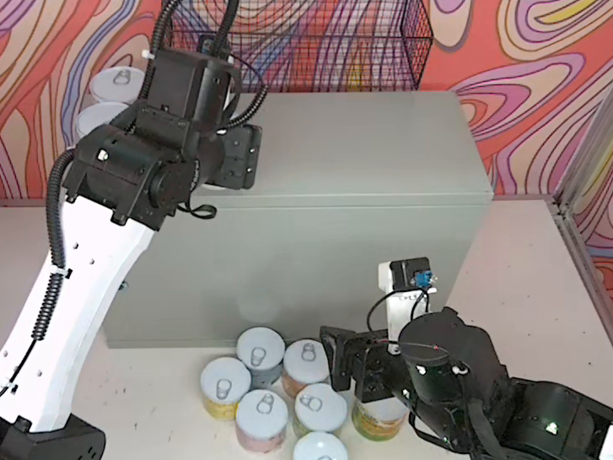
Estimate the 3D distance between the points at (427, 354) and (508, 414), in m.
0.11
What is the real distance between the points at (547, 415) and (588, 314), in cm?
69.2
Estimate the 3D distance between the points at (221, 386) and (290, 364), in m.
0.11
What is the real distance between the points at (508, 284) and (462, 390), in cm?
69.7
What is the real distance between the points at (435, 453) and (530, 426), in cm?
45.0
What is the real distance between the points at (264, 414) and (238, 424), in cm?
4.0
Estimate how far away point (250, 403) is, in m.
0.90
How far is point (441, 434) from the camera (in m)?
0.54
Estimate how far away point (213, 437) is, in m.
0.92
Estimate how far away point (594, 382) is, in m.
0.99
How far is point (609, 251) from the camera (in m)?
1.16
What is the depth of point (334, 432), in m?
0.87
